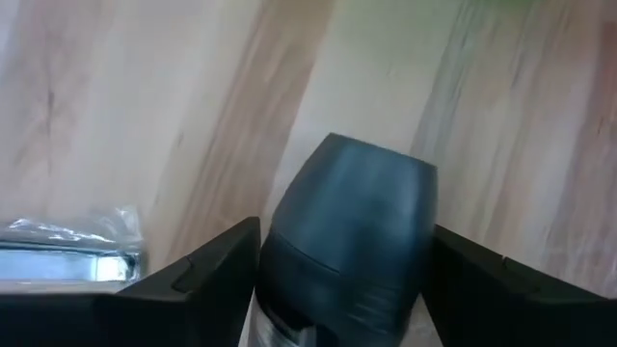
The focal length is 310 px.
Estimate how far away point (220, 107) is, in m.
0.120
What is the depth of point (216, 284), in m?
0.066
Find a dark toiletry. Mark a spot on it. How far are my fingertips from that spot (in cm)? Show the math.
Where the fingertips would meet: pixel (339, 231), depth ≈ 11.0 cm
Dark toiletry: pixel (348, 240), depth ≈ 7.9 cm
Ahead = object depth − fingertip depth = 7.9 − 11.0 = -3.1 cm
Right of the fingertips ≈ -0.1 cm
Down from the fingertips ≈ -0.3 cm
Total distance = √(ahead² + right² + down²) = √((-3.1)² + (-0.1)² + (-0.3)²) = 3.1 cm
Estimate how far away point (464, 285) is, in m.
0.074
